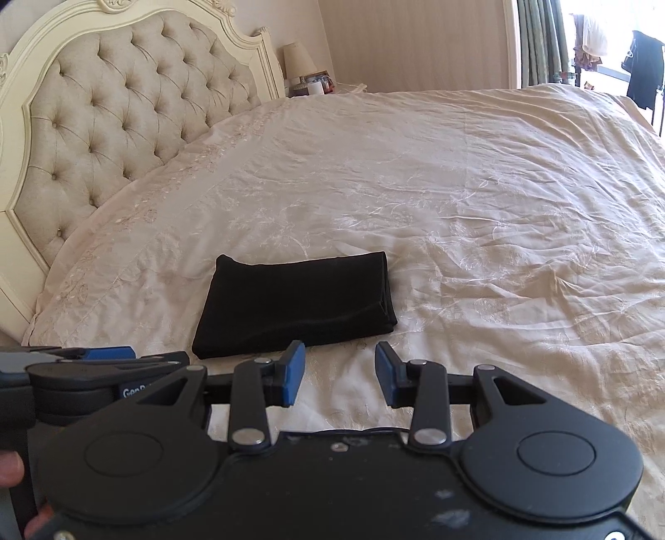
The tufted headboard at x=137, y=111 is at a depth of 84.0 cm.
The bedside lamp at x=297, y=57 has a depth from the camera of 164.2 cm.
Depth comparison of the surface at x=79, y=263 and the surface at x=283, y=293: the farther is the surface at x=79, y=263.
